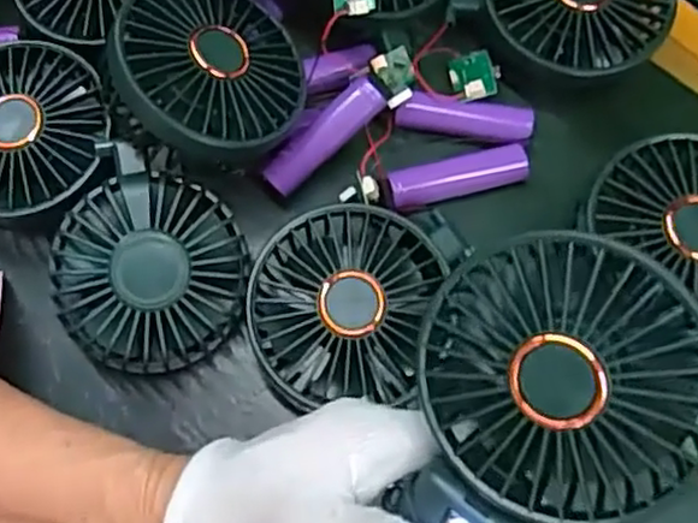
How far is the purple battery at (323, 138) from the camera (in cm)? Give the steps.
Edges: (268, 186), (376, 86)
Actual size ≈ 7.0 cm
Apparent size = sqrt((376 - 268)^2 + (186 - 86)^2) = 147 px
Focal length ≈ 790 px
Depth = focal length * actual size / apparent size = 790 * 7.0 / 147 = 37.6 cm
